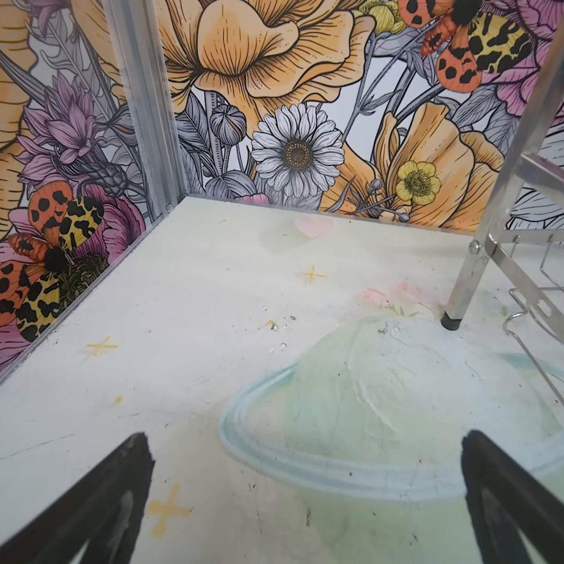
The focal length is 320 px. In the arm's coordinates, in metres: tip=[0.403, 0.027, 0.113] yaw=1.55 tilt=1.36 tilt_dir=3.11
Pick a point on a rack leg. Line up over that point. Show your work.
Rack leg: at (451, 320)
Spot straight below the gripper: (298, 549)
Gap right in the picture ~ 0.131 m
Gap up in the picture ~ 0.151 m
Picture right, in the arm's axes = (cos(yaw), sin(yaw)) = (cos(1.55), sin(1.55)) = (0.021, 1.000)
Picture up, in the arm's axes = (-sin(yaw), cos(yaw)) = (-1.000, 0.021)
Move = gap right * picture right + gap up * picture up = 0.131 * (0.021, 1.000) + 0.151 * (-1.000, 0.021) = (-0.148, 0.134) m
New position = tip + move = (0.403, 0.027) + (-0.148, 0.134) = (0.255, 0.161) m
Distance to move = sqrt((-0.148)**2 + 0.134**2) = 0.200 m
Lined up already (within 0.02 m)? 0.200 >= 0.02, so no
